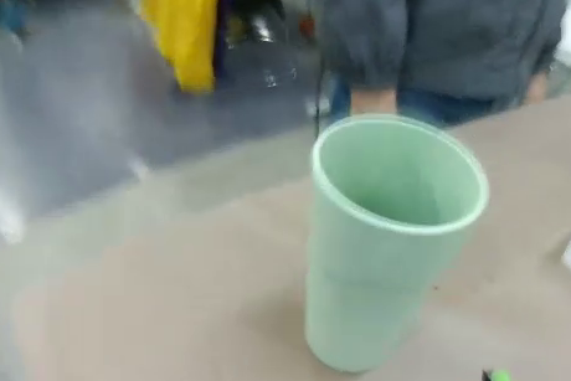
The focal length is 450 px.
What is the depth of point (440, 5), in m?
0.49
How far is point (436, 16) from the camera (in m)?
0.50
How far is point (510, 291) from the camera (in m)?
0.38
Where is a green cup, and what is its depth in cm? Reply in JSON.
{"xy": [391, 247], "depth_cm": 19.7}
